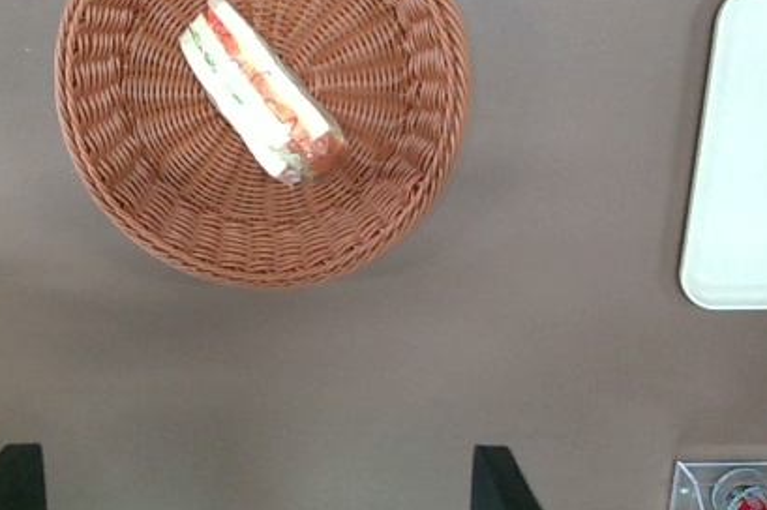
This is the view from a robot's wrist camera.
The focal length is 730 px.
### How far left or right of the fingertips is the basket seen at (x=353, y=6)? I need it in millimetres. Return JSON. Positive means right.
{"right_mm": 40}

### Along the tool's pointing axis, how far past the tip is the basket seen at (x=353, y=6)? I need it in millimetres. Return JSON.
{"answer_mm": 400}

